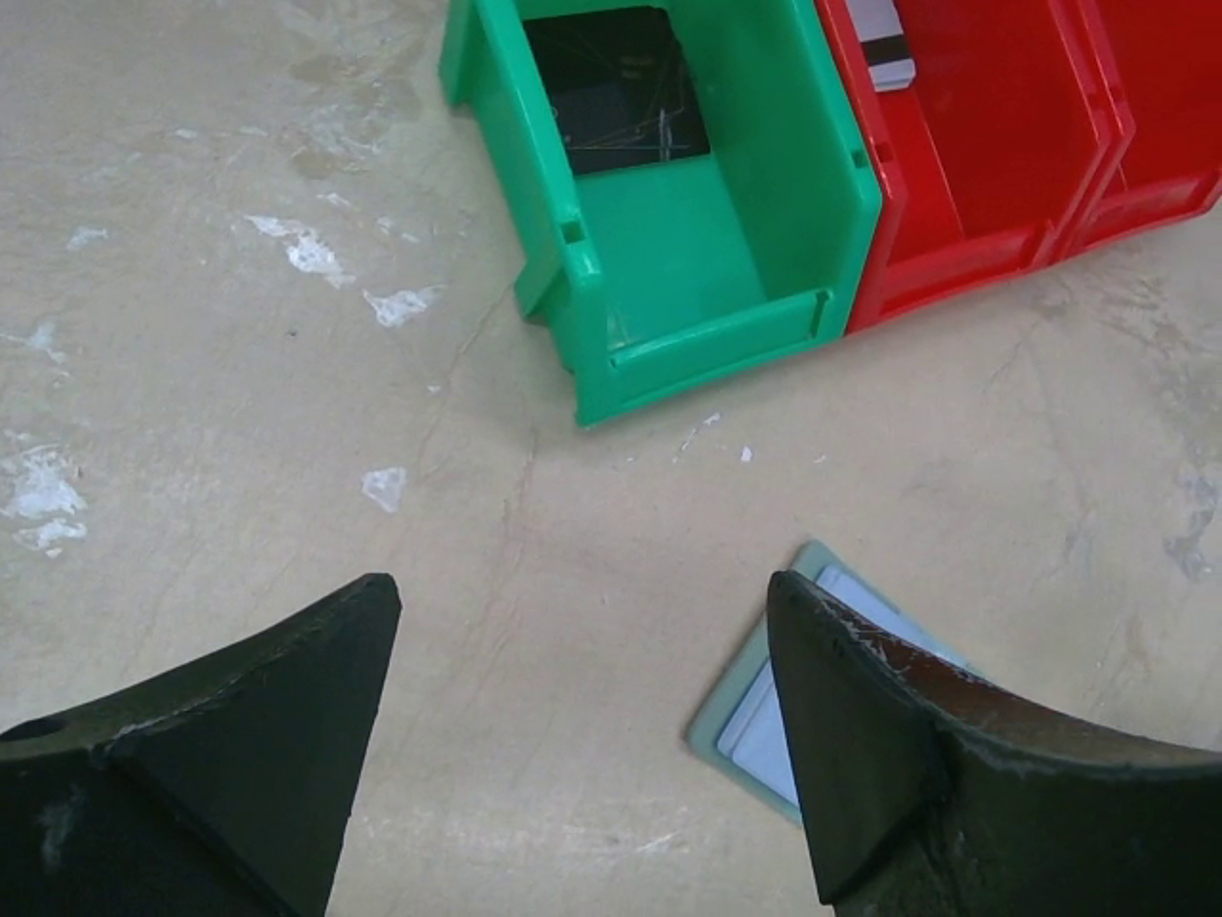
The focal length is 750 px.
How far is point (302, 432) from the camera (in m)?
0.272
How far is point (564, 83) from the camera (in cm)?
30.9
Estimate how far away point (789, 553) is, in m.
0.328
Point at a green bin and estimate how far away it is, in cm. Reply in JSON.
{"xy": [676, 272], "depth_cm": 32.1}
